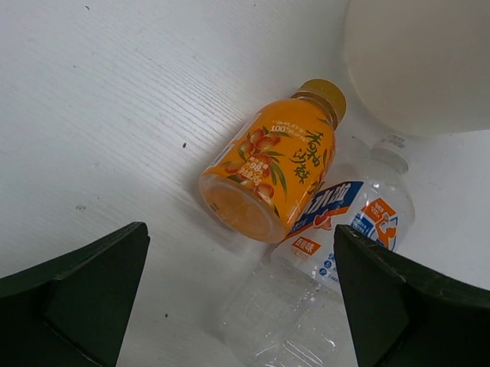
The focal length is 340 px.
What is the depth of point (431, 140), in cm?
32.1
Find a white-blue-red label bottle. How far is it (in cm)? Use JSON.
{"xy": [348, 214], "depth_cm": 21.8}
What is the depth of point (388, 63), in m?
0.246
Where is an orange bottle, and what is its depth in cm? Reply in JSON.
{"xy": [274, 168], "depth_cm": 18.6}
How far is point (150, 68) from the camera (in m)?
0.232
